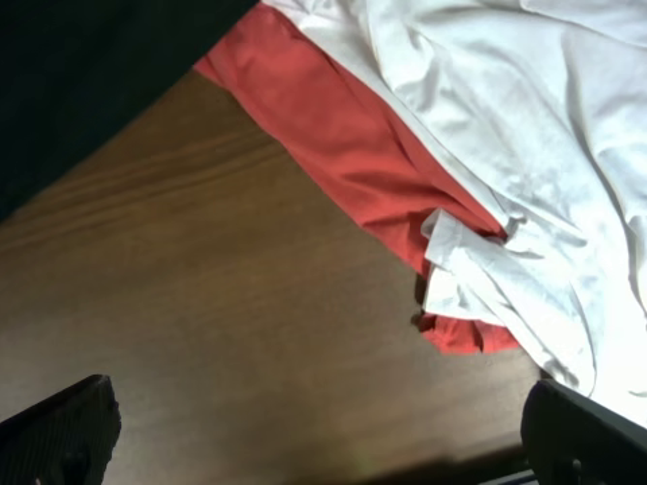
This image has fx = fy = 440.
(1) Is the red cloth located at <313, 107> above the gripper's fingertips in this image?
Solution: Yes.
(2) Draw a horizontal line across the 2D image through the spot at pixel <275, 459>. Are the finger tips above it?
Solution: Yes.
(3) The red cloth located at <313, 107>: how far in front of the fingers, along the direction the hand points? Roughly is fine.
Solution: Looks like 10in.
